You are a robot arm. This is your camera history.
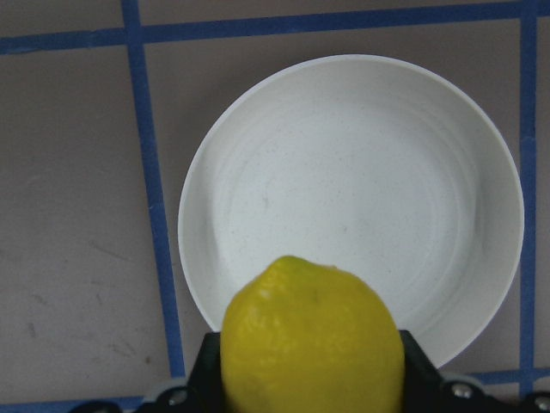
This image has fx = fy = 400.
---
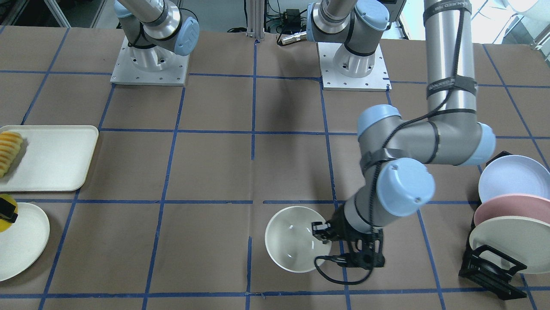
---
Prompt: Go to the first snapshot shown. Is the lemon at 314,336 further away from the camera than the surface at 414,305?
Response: No

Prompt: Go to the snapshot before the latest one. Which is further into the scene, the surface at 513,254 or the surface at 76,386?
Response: The surface at 76,386

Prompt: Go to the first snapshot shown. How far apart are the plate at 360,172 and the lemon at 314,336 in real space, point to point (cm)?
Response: About 14.5 centimetres

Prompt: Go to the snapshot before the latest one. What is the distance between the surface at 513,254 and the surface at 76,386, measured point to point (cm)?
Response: About 29.5 centimetres

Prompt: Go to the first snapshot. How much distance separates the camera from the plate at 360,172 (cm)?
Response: About 24.6 centimetres

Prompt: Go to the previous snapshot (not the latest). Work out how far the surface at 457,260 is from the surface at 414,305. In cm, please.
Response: About 4.0 centimetres

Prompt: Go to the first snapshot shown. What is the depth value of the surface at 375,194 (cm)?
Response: About 24.9 centimetres

